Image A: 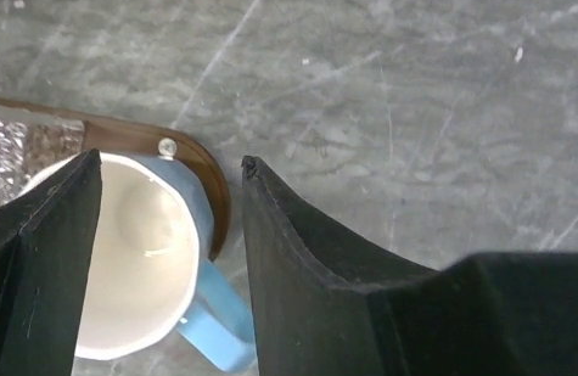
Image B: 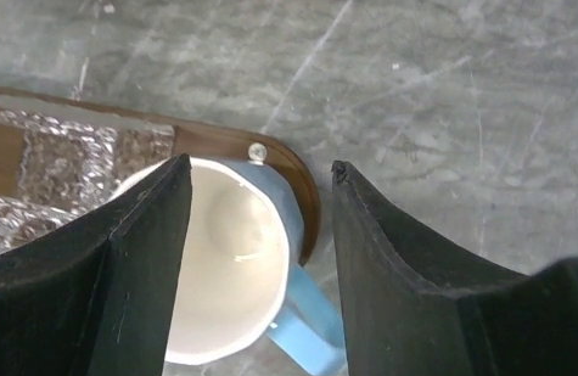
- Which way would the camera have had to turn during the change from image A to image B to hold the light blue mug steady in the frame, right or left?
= right
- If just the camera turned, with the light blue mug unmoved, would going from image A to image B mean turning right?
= no
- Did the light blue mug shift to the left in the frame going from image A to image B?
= no
